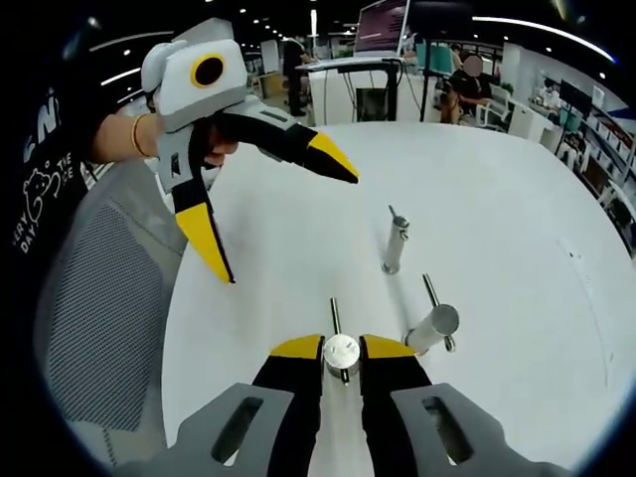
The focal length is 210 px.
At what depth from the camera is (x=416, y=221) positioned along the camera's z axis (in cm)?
24.2

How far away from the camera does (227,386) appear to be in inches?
5.35

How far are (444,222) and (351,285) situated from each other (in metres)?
0.147

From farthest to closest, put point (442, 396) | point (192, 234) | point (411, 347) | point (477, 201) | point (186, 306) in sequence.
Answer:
point (477, 201) > point (186, 306) > point (411, 347) > point (192, 234) > point (442, 396)

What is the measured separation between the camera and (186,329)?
17.0 centimetres

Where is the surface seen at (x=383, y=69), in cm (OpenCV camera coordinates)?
(16.8, -56.6, 49.7)

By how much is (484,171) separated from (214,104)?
0.439 metres

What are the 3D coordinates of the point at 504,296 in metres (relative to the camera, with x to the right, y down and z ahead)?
(0.186, 0.058, 0.164)

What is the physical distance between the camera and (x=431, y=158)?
0.342m

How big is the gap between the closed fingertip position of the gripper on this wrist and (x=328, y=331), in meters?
0.046

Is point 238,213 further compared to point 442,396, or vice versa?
point 238,213

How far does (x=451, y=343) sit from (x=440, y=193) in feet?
0.784

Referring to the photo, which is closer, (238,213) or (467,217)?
(467,217)

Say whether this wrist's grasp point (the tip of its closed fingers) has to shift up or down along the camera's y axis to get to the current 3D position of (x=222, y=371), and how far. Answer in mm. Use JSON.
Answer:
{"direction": "down", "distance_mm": 55}

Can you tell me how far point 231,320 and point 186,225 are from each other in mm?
113

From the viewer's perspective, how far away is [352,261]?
213 mm

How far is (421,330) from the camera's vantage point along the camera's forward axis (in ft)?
0.394

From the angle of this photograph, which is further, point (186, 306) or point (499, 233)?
point (499, 233)

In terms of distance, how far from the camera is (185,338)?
0.537ft

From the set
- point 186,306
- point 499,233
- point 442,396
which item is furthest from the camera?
point 499,233

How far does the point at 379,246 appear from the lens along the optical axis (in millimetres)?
222

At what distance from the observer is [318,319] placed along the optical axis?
176mm

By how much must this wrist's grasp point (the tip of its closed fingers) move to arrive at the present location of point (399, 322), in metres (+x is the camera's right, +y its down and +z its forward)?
(0.056, 0.008, 0.042)

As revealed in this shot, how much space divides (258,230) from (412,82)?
1989 millimetres

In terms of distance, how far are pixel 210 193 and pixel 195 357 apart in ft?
0.914

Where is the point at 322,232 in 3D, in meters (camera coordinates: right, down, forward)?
(-0.010, -0.012, 0.242)

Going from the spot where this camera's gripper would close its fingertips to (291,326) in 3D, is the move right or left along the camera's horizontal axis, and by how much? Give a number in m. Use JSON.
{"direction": "left", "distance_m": 0.039}
